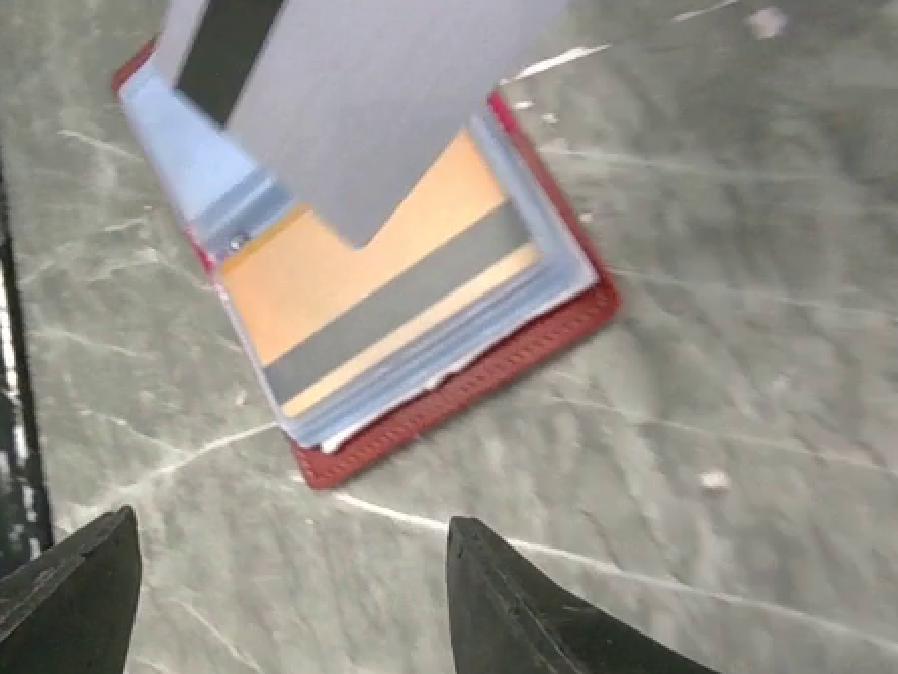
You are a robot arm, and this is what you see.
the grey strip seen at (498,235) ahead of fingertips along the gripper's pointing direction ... 10 centimeters
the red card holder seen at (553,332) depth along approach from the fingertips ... 9 centimeters
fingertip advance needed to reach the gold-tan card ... 11 centimeters
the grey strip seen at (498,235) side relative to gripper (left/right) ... right
